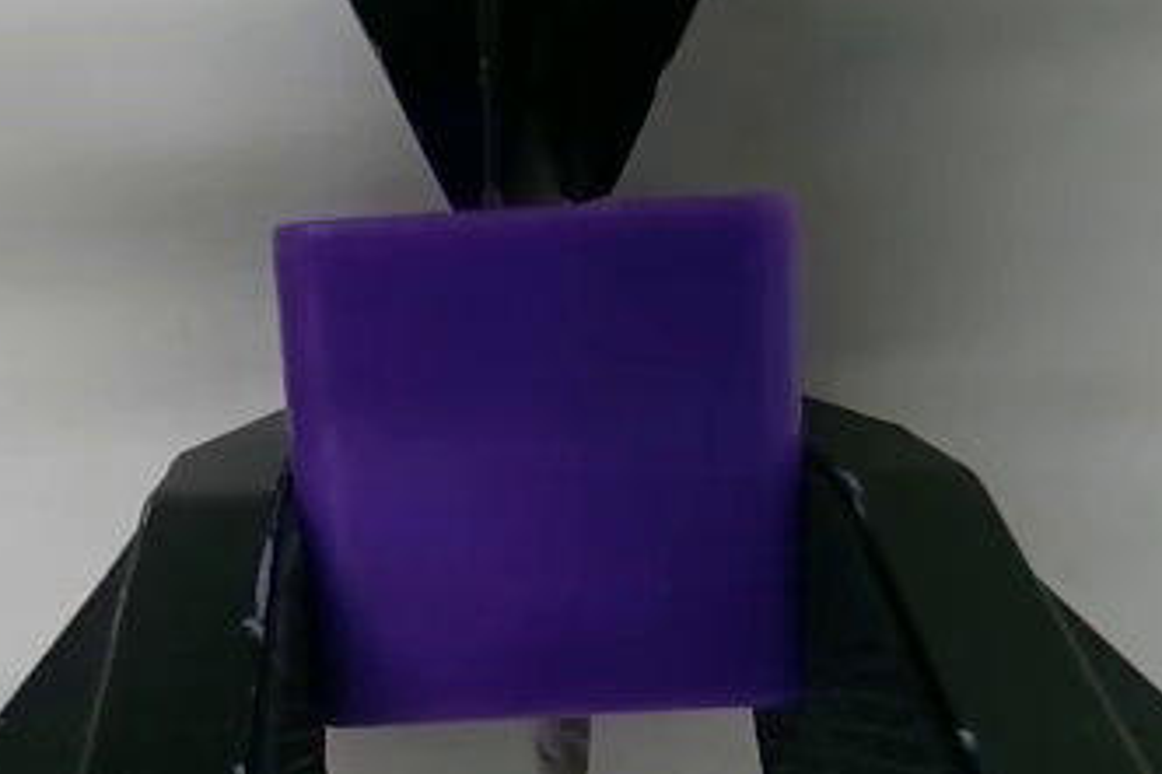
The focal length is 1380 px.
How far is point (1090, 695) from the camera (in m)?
0.06
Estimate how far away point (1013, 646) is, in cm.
6.4
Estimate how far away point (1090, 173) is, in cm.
9.8
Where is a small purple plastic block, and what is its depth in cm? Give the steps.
Position in the image: (544, 401)
Endpoints: (294, 473), (797, 448)
Apparent size = √((797 - 294)² + (473 - 448)²) = 504 px
Physical size ≈ 2.8 cm
Depth = focal length · physical size / apparent size = 1380 · 2.8 / 504 = 7.7 cm
